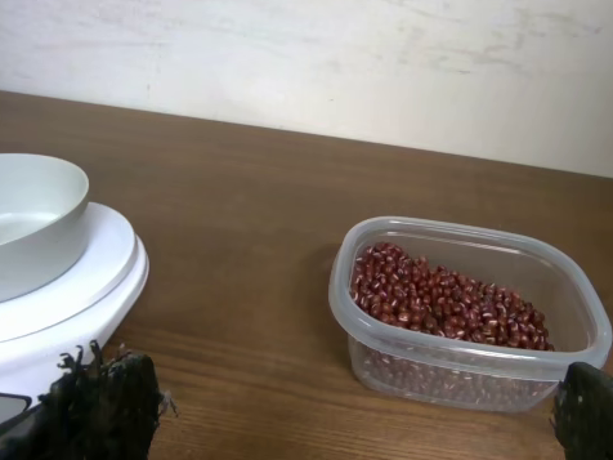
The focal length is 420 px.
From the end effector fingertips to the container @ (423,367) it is 146 millimetres.
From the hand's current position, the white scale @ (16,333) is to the left.
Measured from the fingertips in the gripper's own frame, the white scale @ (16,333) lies 199 millimetres to the left, 82 millimetres down and 116 millimetres forward.
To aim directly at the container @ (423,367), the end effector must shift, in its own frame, down.
